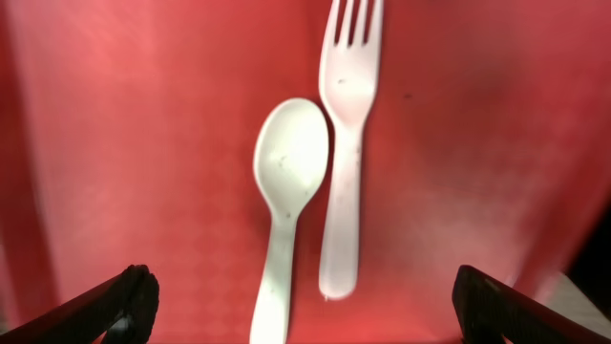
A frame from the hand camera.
<question>Rotate the picture 90 degrees anticlockwise: which edge, bottom or top, is the red tray seen at (x=147, y=82) now closer to?</question>
<answer>bottom</answer>
<question>To keep the part of the red tray seen at (x=147, y=82) in the shot while discarding one half, right or left, which half goes?</question>
<answer>right</answer>
